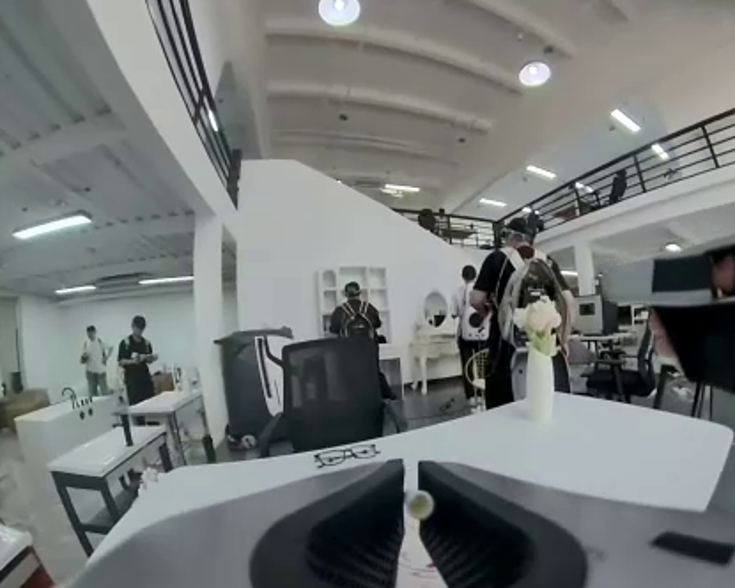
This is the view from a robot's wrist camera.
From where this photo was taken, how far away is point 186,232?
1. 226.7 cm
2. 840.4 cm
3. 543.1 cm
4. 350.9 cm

4

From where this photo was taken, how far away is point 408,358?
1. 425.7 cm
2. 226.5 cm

1

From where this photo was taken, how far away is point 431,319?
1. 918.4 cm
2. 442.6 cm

2

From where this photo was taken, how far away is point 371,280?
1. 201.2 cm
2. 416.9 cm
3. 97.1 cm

2

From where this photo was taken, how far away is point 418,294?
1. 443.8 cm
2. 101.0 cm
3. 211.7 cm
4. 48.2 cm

1

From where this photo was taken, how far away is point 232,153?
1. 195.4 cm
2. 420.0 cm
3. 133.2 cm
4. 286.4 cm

2

